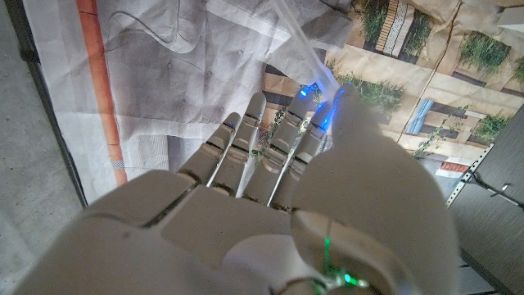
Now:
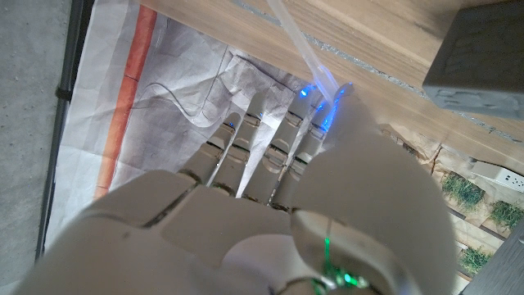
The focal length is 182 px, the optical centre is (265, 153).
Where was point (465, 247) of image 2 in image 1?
[483, 116]
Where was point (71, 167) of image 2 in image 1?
[76, 132]
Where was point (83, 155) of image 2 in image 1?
[80, 117]
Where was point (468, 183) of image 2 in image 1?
[492, 42]
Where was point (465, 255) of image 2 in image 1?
[483, 124]
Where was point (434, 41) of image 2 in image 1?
out of view
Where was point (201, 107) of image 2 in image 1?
[176, 28]
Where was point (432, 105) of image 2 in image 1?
out of view
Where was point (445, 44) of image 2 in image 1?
out of view
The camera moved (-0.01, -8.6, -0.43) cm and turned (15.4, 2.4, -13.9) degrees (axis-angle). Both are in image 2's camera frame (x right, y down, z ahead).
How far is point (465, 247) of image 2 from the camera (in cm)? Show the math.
In image 1: (483, 116)
Lens distortion: small, but non-square pixels can throw off triangulation
Estimated depth ≈ 74.9 cm
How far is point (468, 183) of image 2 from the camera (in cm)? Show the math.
In image 1: (492, 42)
Lens distortion: small, but non-square pixels can throw off triangulation
Estimated depth ≈ 68.4 cm
